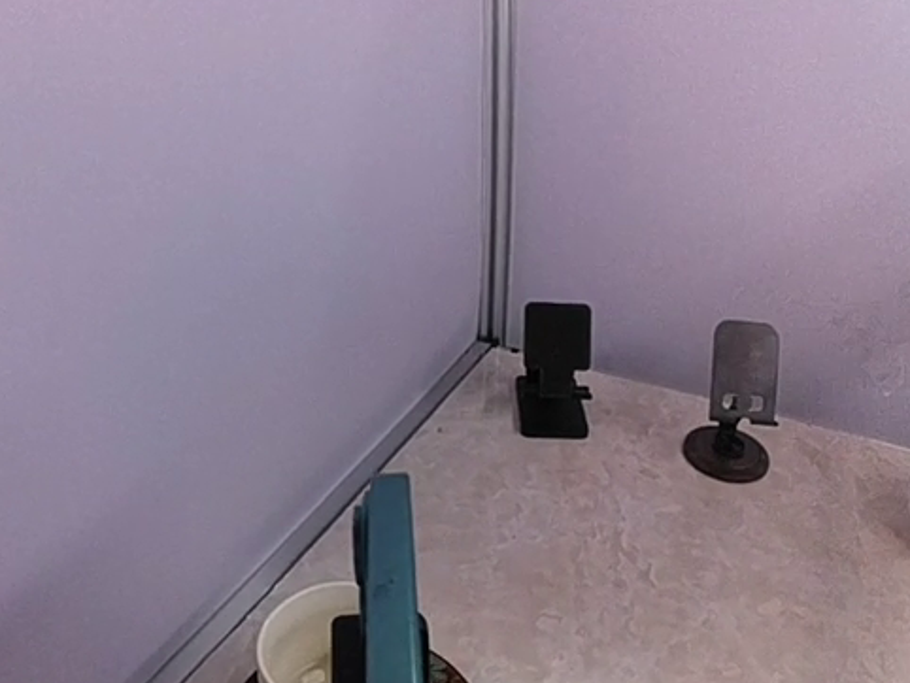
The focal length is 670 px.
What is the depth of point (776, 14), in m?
0.55
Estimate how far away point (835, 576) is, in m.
0.47
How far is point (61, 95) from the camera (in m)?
0.28
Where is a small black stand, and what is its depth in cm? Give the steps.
Pixel: (550, 397)
Endpoints: (553, 304), (553, 438)
Span in pixels = 438 - 304 = 134 px
Actual span ≈ 13.6 cm
Depth = focal length × actual span / span in pixels = 670 × 13.6 / 134 = 68.0 cm
